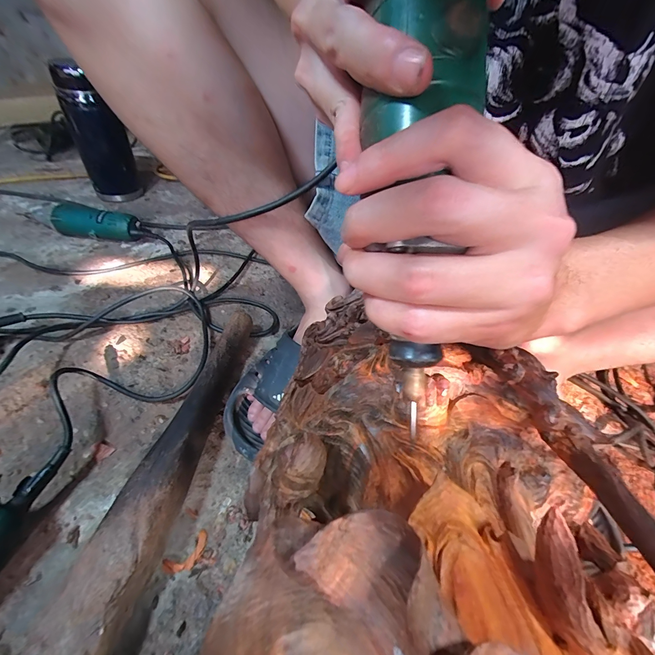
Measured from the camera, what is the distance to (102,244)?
1.961ft

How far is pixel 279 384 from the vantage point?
0.344 metres

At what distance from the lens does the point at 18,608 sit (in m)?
0.243

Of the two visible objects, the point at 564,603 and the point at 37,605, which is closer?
the point at 564,603

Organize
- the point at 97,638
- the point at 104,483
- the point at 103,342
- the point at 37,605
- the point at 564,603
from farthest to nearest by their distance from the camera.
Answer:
the point at 103,342 → the point at 104,483 → the point at 37,605 → the point at 97,638 → the point at 564,603

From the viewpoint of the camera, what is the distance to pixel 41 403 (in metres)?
0.360

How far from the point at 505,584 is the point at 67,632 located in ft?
0.895

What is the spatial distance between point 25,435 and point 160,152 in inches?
12.73

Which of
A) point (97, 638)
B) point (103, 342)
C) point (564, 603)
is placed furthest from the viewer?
point (103, 342)

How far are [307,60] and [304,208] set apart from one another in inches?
6.02

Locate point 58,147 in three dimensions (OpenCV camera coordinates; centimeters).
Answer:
(-71.9, -48.3, 84.4)

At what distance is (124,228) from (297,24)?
0.568 m

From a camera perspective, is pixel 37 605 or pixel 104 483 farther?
pixel 104 483

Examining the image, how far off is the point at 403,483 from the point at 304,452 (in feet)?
0.157

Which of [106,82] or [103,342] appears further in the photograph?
[103,342]

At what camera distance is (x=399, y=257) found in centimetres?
11.8

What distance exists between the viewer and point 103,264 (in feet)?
1.815

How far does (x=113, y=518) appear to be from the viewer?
0.820 feet

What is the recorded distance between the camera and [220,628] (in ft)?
0.332

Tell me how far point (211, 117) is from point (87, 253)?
0.487 meters

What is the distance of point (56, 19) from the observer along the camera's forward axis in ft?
0.667

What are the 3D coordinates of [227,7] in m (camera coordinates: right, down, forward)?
(-0.070, -0.224, 0.221)

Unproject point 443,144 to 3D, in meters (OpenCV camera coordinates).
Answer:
(0.039, -0.061, 0.105)
